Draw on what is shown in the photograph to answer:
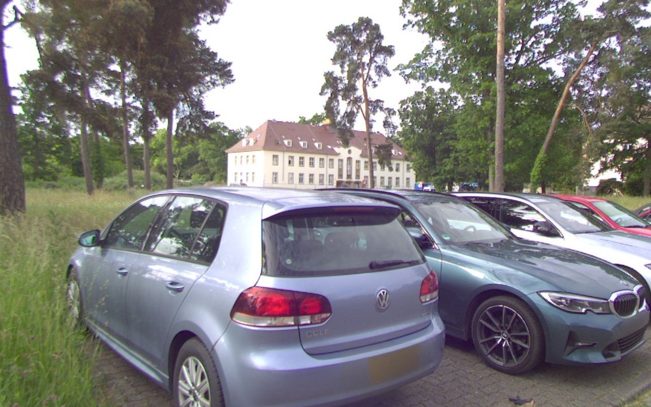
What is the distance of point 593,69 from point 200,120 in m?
38.2

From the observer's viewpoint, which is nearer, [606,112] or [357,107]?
[606,112]

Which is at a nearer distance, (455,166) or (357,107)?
(357,107)

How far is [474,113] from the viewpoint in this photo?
173 feet

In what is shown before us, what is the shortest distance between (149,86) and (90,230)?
4133 millimetres

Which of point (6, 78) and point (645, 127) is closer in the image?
point (6, 78)

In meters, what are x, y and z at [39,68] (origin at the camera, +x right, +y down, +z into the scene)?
(-5.48, -2.50, 9.86)

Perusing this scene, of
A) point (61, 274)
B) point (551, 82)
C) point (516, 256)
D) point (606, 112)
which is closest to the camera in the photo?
point (516, 256)

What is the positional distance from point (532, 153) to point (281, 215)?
5175 cm

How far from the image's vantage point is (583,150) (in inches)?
1871

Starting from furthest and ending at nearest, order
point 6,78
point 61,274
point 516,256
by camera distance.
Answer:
point 6,78 → point 61,274 → point 516,256

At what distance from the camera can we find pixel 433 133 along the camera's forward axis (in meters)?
75.9

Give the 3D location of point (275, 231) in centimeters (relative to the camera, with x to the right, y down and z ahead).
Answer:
(-28, 15, 286)

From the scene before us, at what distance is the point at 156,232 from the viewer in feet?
12.3

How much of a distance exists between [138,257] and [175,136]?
4738 cm

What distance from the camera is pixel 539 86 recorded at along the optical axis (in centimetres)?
5200

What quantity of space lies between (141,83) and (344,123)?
5438 cm

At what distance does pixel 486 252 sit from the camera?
4.61 meters

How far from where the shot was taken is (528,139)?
175ft

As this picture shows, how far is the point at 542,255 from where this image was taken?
4.59m

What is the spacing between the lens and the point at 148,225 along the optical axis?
3.85 meters

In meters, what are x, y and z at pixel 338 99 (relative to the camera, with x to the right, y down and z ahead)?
(1.64, -12.08, 61.27)

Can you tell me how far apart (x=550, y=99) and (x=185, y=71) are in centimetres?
5048
